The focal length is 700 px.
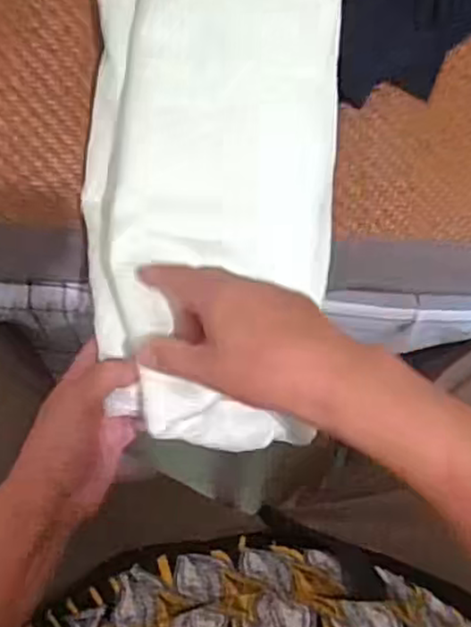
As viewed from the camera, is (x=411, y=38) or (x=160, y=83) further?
(x=411, y=38)

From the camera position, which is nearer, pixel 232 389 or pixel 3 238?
pixel 232 389

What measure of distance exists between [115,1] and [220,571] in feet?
1.334

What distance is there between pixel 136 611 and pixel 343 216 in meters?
0.339

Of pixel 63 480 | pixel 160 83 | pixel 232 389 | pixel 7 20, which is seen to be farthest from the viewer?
pixel 7 20

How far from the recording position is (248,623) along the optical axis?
11.76 inches

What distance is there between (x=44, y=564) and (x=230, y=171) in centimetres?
27.7

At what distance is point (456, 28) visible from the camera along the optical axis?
0.595 metres

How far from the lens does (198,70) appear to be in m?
0.492

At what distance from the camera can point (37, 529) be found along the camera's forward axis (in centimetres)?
37.7

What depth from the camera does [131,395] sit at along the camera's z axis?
43.1cm

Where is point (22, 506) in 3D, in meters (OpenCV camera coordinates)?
(-0.120, 0.109, 0.382)

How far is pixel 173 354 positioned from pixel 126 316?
2.79 inches

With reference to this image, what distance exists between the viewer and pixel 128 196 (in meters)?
0.461

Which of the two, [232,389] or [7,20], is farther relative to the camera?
[7,20]

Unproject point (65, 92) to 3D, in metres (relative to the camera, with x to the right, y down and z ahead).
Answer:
(-0.133, -0.173, 0.555)

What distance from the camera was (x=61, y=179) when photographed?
54.0 cm

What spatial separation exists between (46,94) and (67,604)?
379 millimetres

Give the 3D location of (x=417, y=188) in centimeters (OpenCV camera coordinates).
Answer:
(14.6, -10.0, 57.8)

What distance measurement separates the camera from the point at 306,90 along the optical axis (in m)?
0.506

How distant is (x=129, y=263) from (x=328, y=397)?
7.04 inches

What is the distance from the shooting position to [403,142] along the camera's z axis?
581 mm

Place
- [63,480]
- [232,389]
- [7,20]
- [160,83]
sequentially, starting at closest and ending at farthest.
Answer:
[232,389], [63,480], [160,83], [7,20]
